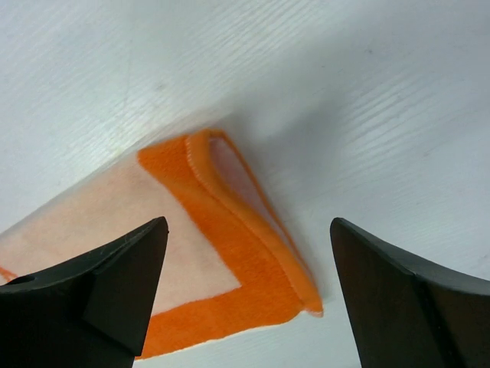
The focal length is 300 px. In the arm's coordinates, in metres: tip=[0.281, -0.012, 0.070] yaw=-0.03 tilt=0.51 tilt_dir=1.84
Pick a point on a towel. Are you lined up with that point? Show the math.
Towel: at (235, 274)
Where the gripper would land: (264, 181)
Gap right in the image ≈ -0.022 m
Gap up in the image ≈ -0.080 m
Image right, in the arm's axes = (cos(yaw), sin(yaw)) = (cos(-0.03), sin(-0.03)) = (1.000, -0.030)
Image up, in the arm's axes = (-sin(yaw), cos(yaw)) = (0.030, 1.000)
Move = gap right × image right + gap up × image up = -0.022 × (1.000, -0.030) + (-0.080) × (0.030, 1.000) = (-0.024, -0.079) m
New position = tip + move = (0.281, -0.012) + (-0.024, -0.079) = (0.257, -0.091) m
Distance to move = √((-0.024)² + (-0.079)²) = 0.083 m
Lined up (within 0.02 m)? 0.083 ≥ 0.02, so no
